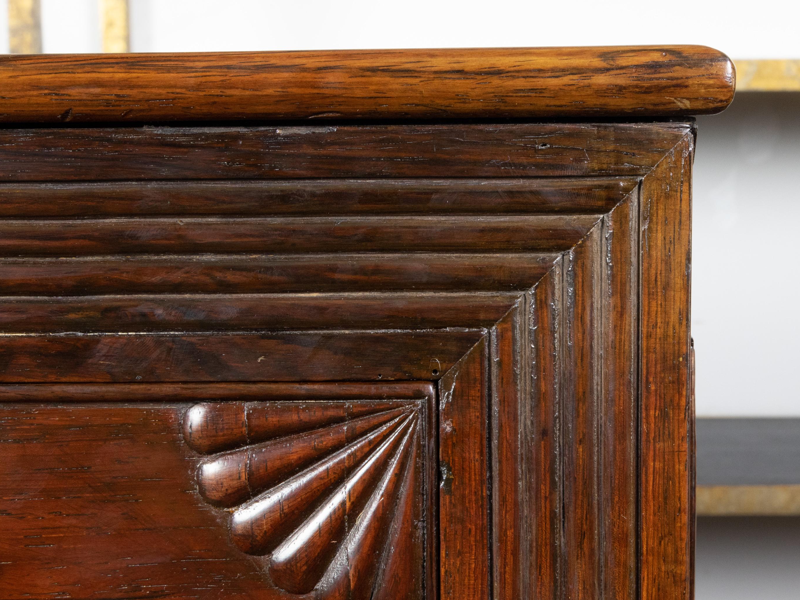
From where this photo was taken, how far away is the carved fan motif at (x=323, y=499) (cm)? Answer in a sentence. In camera coordinates, the carved fan motif at (x=323, y=499) has a depth of 34.7 centimeters.
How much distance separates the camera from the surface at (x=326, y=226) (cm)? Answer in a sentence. The surface at (x=326, y=226) sits 34.0 centimeters from the camera.
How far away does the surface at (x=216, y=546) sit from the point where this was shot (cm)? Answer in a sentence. Measured from the camera, the surface at (x=216, y=546) is 34.9 centimeters away.
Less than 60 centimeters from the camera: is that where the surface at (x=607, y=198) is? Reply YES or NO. YES
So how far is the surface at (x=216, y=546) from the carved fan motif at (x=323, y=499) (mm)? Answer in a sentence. distance from the surface at (x=216, y=546) to the carved fan motif at (x=323, y=499) is roughly 37 millimeters
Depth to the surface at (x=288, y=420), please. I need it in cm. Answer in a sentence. The surface at (x=288, y=420) is at a depth of 34.7 centimeters.
